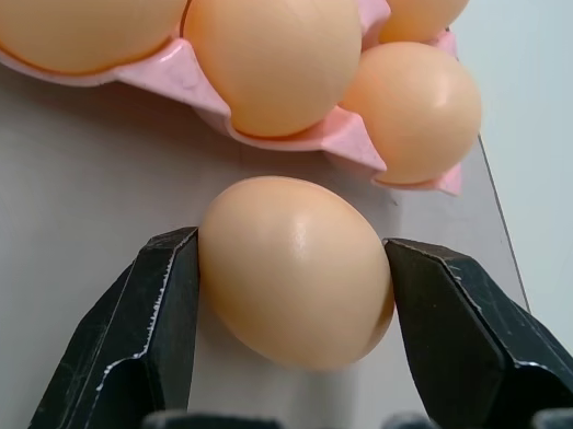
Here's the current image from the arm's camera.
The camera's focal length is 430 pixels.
Operator: What's the camera's distance to the pink moulded egg carton seen at (181, 74), in centimeters? Just the number.
Robot: 7.9
Operator: Does point (501, 266) or point (172, 299) sit farther from the camera?
Robot: point (501, 266)
Operator: Let me know the depth of point (73, 247). I need it in centimeters. Just the number.
Robot: 8.9
Operator: Estimate the distance between the camera and point (271, 78). I need it in centimeters. Just the number.
Robot: 8.6
Operator: what's the real distance point (501, 266) to the pink moulded egg carton seen at (181, 74)
I need it in centimeters. Just the number.
Robot: 16.9
